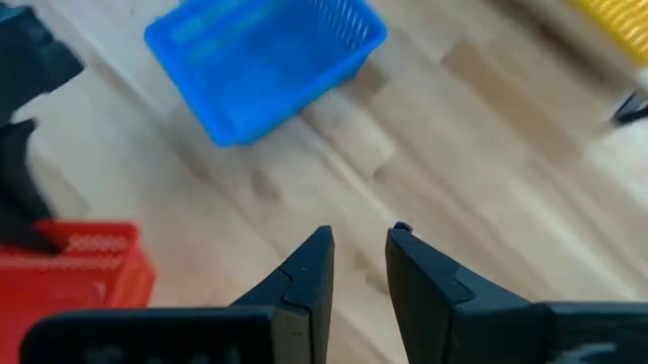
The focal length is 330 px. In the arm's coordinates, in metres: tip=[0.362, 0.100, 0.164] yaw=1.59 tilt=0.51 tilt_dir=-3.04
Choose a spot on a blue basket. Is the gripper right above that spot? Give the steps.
Blue basket: pixel (255, 55)
Spot straight below the gripper: (351, 235)
Offset right in the picture ≈ -0.087 m
Offset up in the picture ≈ 0.162 m
Picture right, in the arm's axes = (cos(yaw), sin(yaw)) = (cos(1.59), sin(1.59)) = (-0.019, 1.000)
Picture up, in the arm's axes = (-sin(yaw), cos(yaw)) = (-1.000, -0.019)
Move = offset right × picture right + offset up × picture up = -0.087 × (-0.019, 1.000) + 0.162 × (-1.000, -0.019) = (-0.160, -0.090) m
Goal = tip + move = (0.362, 0.100) + (-0.160, -0.090) = (0.202, 0.010) m
Distance to move = √((-0.160)² + (-0.090)²) = 0.184 m
Lined up (within 0.02 m)? 0.184 ≥ 0.02, so no
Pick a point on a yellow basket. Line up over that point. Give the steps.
Yellow basket: pixel (613, 19)
Spot straight below the gripper: (351, 235)
Offset right in the picture ≈ 0.200 m
Offset up in the picture ≈ 0.163 m
Picture right, in the arm's axes = (cos(yaw), sin(yaw)) = (cos(1.59), sin(1.59)) = (-0.019, 1.000)
Picture up, in the arm's axes = (-sin(yaw), cos(yaw)) = (-1.000, -0.019)
Move = offset right × picture right + offset up × picture up = 0.200 × (-0.019, 1.000) + 0.163 × (-1.000, -0.019) = (-0.167, 0.197) m
Goal = tip + move = (0.362, 0.100) + (-0.167, 0.197) = (0.195, 0.297) m
Distance to move = √((-0.167)² + 0.197²) = 0.258 m
Already lined up (within 0.02 m)? 0.258 ≥ 0.02, so no
